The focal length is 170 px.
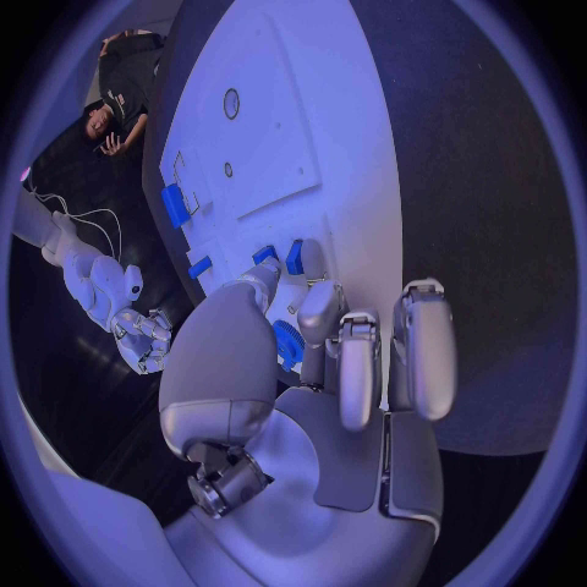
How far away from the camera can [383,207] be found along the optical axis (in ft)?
0.280

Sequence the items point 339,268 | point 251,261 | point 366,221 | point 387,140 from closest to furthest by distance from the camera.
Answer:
point 387,140 < point 366,221 < point 339,268 < point 251,261

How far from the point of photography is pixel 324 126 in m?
0.081

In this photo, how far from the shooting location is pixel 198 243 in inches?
10.53

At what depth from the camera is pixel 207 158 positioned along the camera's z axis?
147 mm

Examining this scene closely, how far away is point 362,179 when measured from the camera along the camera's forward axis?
0.278 feet

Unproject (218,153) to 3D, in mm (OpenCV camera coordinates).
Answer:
(-78, -114, 134)

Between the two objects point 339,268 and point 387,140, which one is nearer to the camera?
point 387,140

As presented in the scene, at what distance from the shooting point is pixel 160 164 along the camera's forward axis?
0.235 m

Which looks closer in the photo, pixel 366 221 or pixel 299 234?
pixel 366 221

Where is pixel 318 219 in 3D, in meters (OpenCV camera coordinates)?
(0.017, -0.043, 0.114)

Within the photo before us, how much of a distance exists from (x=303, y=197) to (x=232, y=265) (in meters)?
0.146

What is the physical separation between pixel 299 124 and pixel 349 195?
1.96 inches

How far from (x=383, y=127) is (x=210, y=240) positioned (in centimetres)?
24.2

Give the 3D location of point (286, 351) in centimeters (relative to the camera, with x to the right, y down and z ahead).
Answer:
(-1.1, 6.0, 21.3)

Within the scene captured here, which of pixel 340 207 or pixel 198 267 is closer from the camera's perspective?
pixel 340 207

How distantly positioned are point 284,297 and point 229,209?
4.07 inches

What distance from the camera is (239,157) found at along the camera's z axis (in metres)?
0.123

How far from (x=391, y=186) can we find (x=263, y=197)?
9.8cm

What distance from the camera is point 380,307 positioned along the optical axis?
119 millimetres

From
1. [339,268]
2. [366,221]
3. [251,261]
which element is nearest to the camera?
[366,221]

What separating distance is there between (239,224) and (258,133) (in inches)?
3.50

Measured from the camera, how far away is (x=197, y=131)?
0.446 feet
